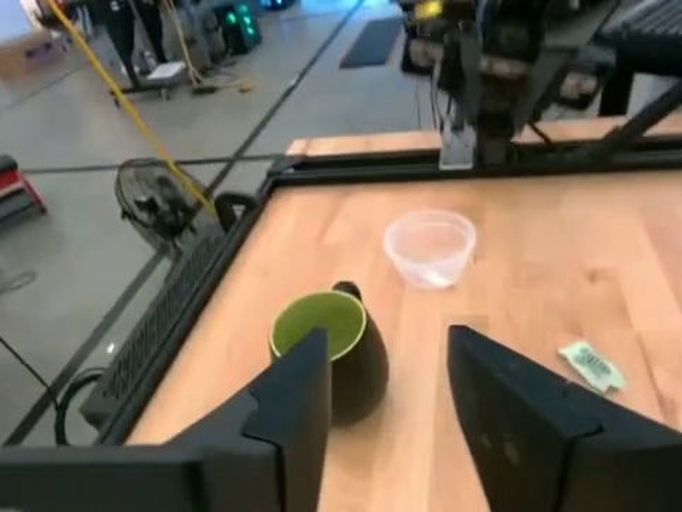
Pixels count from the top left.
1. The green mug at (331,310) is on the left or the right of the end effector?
left
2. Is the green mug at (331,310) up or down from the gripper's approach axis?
down
